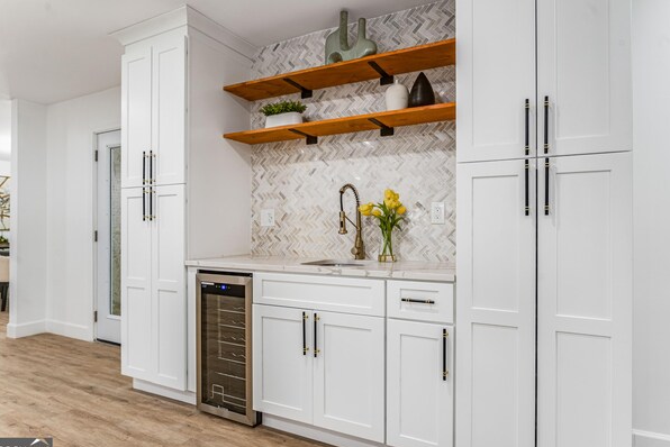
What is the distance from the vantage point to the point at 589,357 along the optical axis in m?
1.75

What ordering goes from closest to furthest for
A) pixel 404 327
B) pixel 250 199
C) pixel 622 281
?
pixel 622 281
pixel 404 327
pixel 250 199

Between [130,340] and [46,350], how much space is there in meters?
1.77

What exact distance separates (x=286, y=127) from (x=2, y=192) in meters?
8.66

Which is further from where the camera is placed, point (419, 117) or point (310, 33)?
point (310, 33)

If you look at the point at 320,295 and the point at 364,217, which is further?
the point at 364,217

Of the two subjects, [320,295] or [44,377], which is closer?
[320,295]

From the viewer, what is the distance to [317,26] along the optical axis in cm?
294

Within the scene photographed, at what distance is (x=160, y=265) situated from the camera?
291 centimetres

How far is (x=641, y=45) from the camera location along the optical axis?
2.18 metres

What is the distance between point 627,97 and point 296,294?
179 centimetres

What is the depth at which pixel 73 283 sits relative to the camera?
185 inches

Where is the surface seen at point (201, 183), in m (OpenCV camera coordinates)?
(-0.89, -0.27, 2.89)

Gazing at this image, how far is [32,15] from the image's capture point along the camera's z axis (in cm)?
276

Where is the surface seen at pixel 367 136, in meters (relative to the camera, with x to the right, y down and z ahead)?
(0.21, -0.58, 2.83)

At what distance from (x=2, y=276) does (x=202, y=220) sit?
4.77m

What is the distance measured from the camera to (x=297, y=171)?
122 inches

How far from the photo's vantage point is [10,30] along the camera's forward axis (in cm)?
299

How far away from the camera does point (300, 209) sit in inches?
121

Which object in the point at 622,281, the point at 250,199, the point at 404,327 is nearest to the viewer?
the point at 622,281

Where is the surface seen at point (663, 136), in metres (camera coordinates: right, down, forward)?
(1.66, -0.44, 2.14)

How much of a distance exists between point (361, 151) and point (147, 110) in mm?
1497

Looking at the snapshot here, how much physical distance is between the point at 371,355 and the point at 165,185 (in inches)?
69.0
